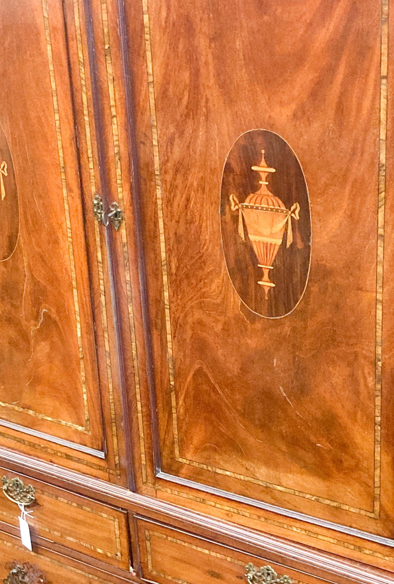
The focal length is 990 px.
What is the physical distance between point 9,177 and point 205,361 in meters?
0.51

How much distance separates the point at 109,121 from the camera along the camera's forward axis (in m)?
1.67

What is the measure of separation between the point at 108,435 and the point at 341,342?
0.58 meters

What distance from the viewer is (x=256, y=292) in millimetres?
1630

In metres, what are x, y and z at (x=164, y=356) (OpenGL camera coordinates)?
(-0.06, -0.12, -1.79)

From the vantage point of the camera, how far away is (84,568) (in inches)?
82.3

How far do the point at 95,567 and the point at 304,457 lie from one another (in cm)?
62

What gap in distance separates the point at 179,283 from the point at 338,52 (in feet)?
1.66

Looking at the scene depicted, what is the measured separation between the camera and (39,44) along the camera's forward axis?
66.7 inches

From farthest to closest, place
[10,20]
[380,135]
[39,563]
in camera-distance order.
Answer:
[39,563] > [10,20] > [380,135]

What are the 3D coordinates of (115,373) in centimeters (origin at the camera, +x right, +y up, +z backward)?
(-15, -15, -186)

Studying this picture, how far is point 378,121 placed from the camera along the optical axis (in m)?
1.40

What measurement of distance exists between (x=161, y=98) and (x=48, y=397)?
707 millimetres

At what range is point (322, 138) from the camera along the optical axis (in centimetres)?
146

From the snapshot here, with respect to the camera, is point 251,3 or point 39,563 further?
point 39,563

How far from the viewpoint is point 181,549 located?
191 cm

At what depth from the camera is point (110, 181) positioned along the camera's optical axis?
1709 millimetres

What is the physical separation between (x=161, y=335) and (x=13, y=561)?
2.54 feet

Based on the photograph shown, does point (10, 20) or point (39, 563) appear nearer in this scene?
point (10, 20)

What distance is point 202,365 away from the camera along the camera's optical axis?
1.74m

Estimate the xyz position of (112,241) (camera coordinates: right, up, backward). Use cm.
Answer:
(-15, 9, -176)

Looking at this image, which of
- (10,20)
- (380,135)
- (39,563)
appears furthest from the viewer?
(39,563)

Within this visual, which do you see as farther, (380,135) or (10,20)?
(10,20)
